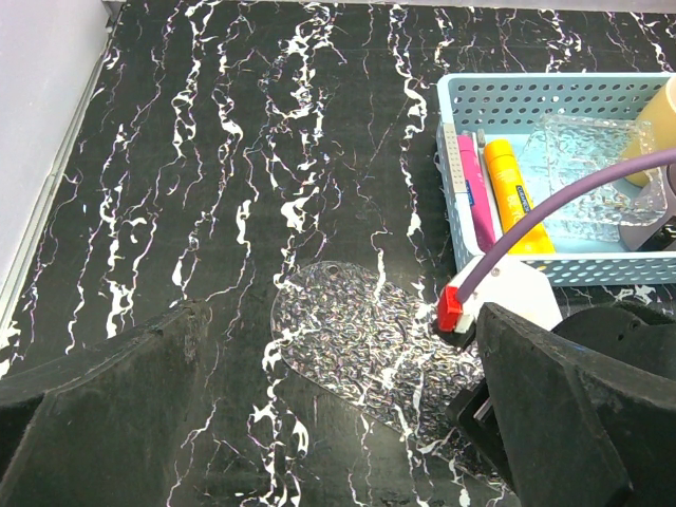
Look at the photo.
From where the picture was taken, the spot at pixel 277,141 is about 52.4 centimeters away.
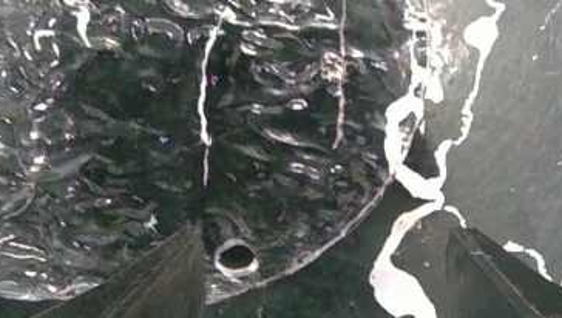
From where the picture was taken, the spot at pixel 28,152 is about 14.4 centimeters away.
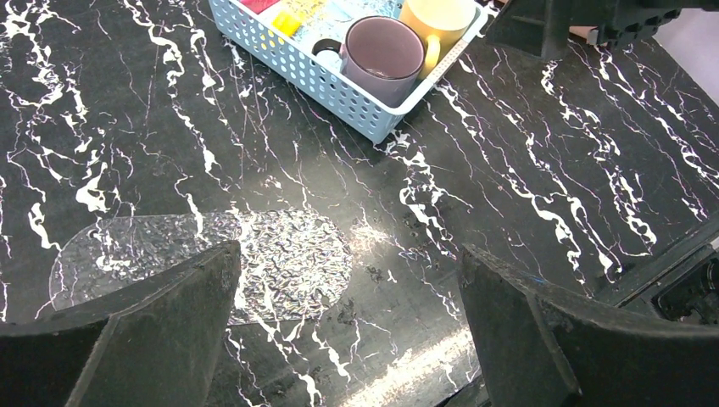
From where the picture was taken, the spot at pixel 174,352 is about 9.5 centimeters away.
